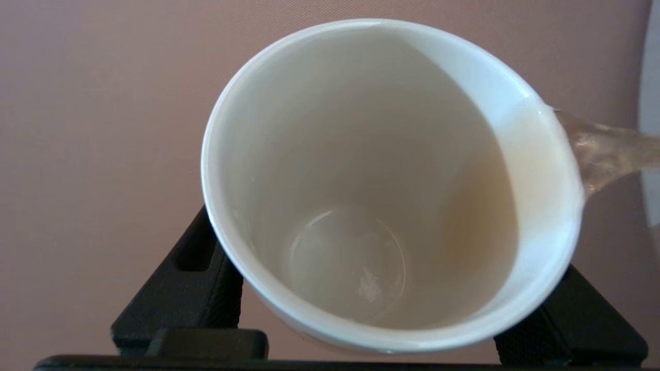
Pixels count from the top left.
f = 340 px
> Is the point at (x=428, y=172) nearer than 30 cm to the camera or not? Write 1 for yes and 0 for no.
1
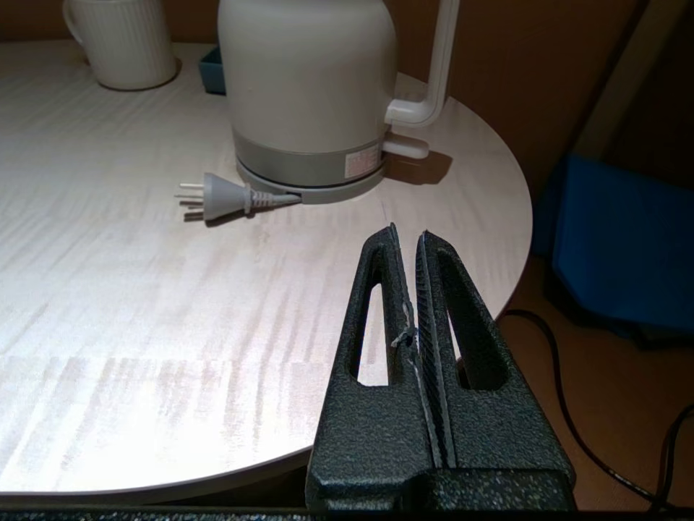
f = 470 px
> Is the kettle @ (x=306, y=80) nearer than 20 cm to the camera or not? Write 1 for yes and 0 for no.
0
